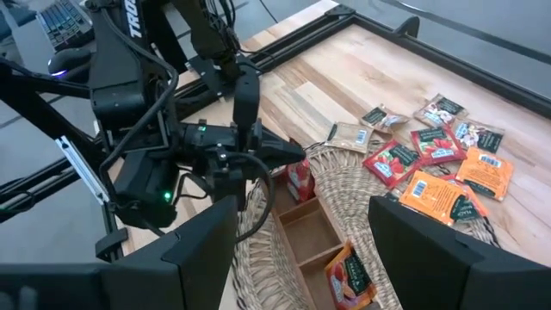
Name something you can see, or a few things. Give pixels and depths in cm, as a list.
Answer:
- orange sachet (349, 275): 32.6 cm

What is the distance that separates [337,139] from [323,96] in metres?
0.134

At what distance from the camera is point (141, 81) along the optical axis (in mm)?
288

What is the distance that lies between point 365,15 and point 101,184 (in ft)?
2.457

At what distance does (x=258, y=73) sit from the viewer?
0.671m

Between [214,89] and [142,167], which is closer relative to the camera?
[142,167]

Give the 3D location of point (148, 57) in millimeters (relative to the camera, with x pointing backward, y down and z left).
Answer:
(-301, -108, 139)

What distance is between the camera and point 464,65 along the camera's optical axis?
558 mm

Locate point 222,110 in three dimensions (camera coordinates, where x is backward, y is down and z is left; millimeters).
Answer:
(-651, -107, 126)

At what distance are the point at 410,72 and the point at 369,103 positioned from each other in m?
0.123

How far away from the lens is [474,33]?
6.129 feet

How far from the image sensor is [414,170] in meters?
0.454

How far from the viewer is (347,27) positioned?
0.744 meters

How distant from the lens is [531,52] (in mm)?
1655

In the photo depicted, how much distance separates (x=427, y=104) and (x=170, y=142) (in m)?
0.473

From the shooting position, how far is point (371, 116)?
544mm

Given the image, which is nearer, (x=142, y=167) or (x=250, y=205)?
(x=142, y=167)
